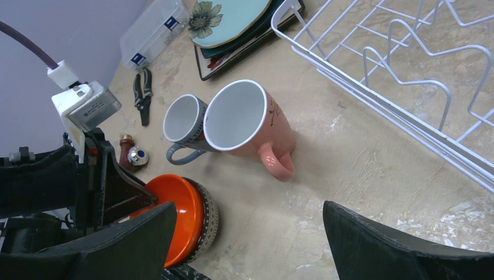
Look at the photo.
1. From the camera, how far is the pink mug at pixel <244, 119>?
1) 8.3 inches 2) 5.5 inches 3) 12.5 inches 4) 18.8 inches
3) 12.5 inches
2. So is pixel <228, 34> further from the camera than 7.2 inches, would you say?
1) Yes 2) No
1) Yes
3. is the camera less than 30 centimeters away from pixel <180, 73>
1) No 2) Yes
1) No
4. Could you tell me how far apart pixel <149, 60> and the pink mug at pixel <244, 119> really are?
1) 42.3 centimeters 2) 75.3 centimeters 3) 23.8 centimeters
1) 42.3 centimeters
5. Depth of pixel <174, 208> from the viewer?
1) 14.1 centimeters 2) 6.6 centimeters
1) 14.1 centimeters
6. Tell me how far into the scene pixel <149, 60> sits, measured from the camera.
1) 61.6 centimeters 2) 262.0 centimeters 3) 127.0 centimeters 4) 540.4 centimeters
1) 61.6 centimeters
